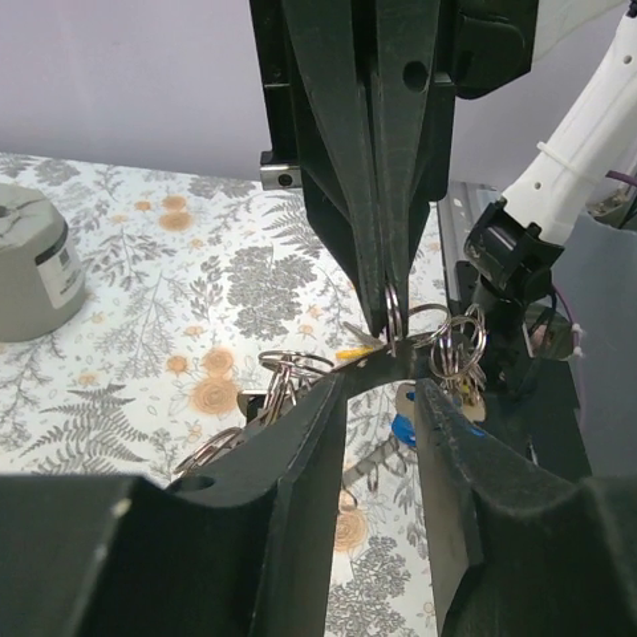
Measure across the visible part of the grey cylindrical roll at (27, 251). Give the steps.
True size ≈ 14.4 cm
Endpoints: (27, 189), (27, 339)
Size in the image = 339 − 189 = 150 px
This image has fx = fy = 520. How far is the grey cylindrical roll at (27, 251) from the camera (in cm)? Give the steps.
Depth = focal length × true size / size in the image = 520 × 14.4 / 150 = 49.9 cm
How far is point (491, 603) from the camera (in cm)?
6.0
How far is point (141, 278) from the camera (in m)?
0.59
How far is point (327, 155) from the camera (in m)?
0.18
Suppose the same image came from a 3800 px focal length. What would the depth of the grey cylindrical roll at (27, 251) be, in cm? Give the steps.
Depth = focal length × true size / size in the image = 3800 × 14.4 / 150 = 364.8 cm
